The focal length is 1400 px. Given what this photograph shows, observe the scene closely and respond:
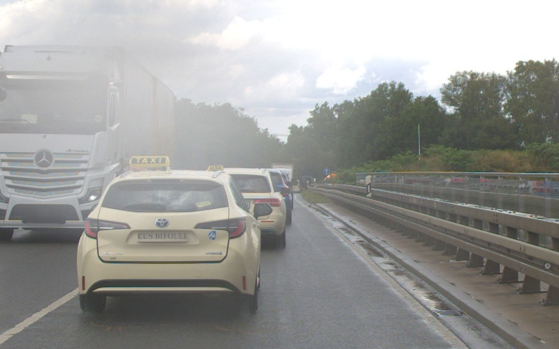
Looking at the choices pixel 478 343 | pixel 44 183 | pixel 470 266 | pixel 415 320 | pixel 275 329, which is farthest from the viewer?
pixel 44 183

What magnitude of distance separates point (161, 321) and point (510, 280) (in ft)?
16.4

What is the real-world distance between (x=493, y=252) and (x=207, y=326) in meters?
4.68

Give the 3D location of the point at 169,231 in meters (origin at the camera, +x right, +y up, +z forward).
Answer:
(-1.01, -0.52, 12.84)

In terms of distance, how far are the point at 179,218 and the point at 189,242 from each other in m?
0.25

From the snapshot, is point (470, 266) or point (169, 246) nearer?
point (169, 246)

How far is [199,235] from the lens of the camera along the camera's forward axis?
12.9m

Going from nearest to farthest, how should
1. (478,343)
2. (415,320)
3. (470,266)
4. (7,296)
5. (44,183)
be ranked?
1. (478,343)
2. (415,320)
3. (7,296)
4. (470,266)
5. (44,183)

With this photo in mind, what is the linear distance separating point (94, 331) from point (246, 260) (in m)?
1.57

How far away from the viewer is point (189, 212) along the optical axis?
1290 cm

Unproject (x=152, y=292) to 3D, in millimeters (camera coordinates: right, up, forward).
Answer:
(-1162, -1073, 12793)

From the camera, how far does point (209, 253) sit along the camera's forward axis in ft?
42.2

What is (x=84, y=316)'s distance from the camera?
13.6 meters

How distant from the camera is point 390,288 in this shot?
16877mm

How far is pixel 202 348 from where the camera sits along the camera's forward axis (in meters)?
11.3

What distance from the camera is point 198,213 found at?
1295 cm

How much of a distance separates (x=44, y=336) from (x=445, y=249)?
11503mm

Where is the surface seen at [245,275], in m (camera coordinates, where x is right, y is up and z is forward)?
(-0.32, -0.92, 12.92)

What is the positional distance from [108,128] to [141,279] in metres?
15.7

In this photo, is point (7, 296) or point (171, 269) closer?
point (171, 269)

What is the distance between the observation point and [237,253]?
12878mm

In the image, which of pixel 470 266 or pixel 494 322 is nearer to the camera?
pixel 494 322

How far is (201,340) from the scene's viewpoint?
39.1 ft
